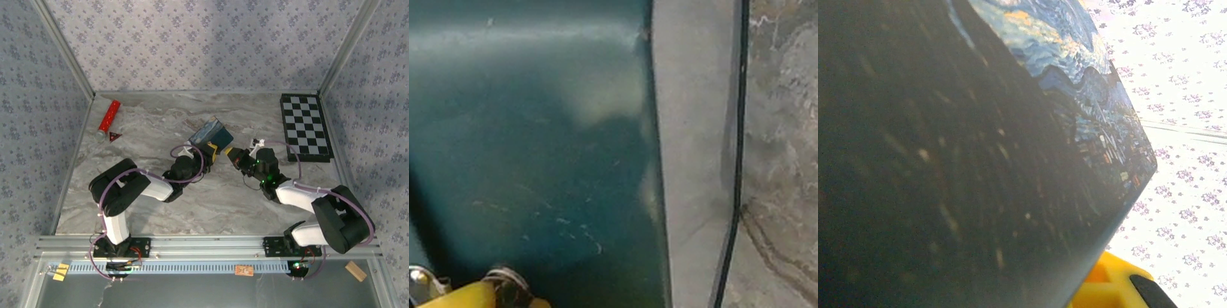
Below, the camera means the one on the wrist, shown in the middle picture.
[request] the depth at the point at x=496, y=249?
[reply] 12.5cm
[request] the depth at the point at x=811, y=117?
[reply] 24.1cm
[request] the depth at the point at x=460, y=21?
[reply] 8.9cm
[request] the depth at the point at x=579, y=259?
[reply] 12.0cm
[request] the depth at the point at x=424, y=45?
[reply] 9.1cm
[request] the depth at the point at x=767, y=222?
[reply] 25.5cm
